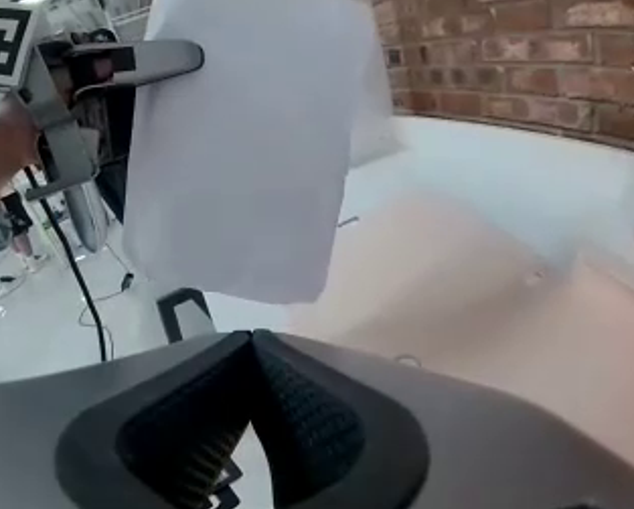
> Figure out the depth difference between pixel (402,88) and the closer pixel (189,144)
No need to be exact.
About 52 cm further away.
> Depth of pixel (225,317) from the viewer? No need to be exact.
42 cm.
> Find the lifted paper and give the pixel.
(242,132)
